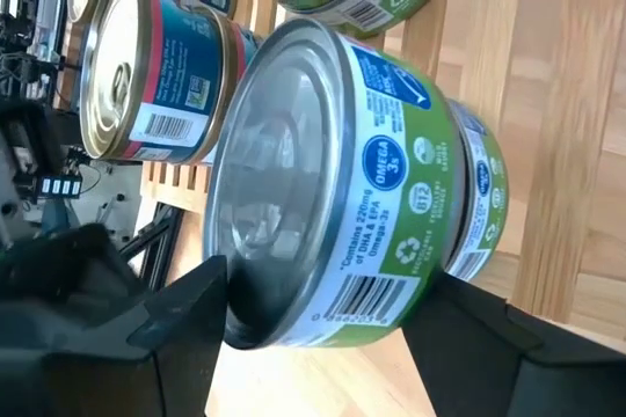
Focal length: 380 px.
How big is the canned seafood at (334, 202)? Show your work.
Physical span ~ 6.9 cm
Endpoints: (310, 345), (362, 45)
Span in pixels = sqrt((362 - 310)**2 + (345 - 45)**2) = 304 px
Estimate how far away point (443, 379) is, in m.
0.075
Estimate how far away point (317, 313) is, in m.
0.080
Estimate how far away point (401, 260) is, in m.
0.079
